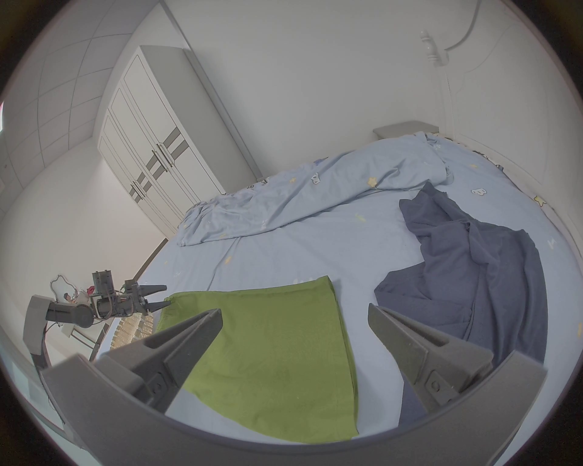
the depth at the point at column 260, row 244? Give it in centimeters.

49.9cm.

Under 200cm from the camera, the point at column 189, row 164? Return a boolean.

true

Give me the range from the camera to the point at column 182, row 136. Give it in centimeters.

90.7cm.

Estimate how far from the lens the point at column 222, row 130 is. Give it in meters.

The camera is 1.231m from the point at column 222, row 130.

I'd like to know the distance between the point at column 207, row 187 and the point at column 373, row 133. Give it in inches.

The distance is about 57.9in.

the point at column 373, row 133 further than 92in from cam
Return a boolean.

false

